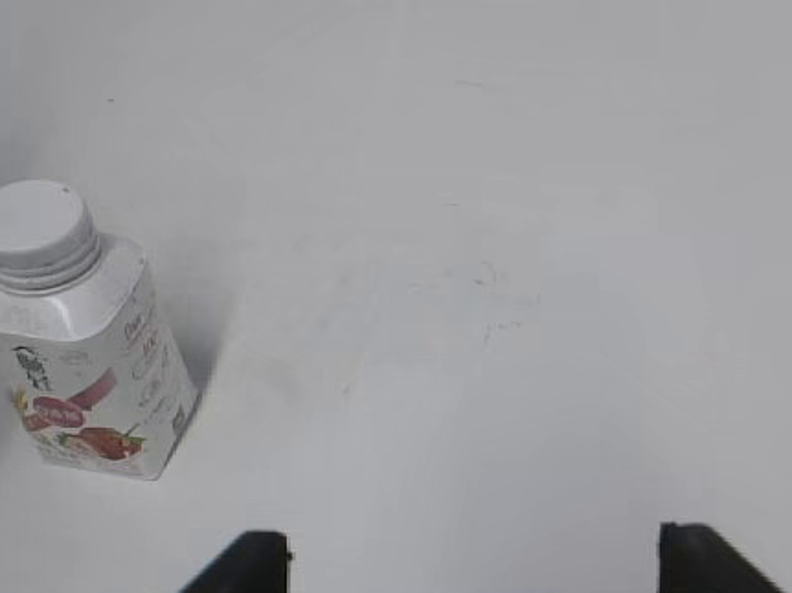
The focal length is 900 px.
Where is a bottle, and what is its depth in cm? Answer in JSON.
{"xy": [79, 358], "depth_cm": 31.8}
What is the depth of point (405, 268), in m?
0.47
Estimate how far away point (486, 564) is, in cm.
37.2
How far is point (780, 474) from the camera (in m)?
0.40
